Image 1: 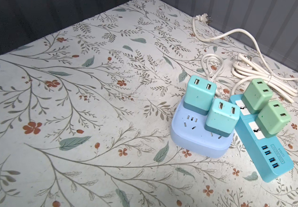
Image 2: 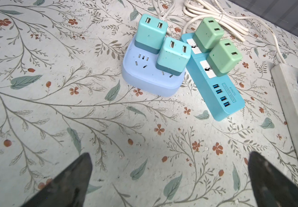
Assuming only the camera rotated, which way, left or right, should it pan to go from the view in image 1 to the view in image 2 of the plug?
right
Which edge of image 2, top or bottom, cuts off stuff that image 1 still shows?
top
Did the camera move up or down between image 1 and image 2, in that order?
down
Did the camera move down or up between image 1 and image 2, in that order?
down
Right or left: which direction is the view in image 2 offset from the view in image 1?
right
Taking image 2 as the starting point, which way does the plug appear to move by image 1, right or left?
right
